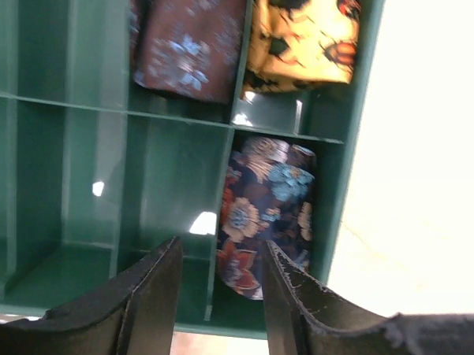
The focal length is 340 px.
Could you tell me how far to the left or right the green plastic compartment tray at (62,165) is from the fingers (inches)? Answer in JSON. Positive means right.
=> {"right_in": -4.7}
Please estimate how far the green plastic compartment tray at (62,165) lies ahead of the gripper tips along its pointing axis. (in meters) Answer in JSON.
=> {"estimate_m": 0.097}
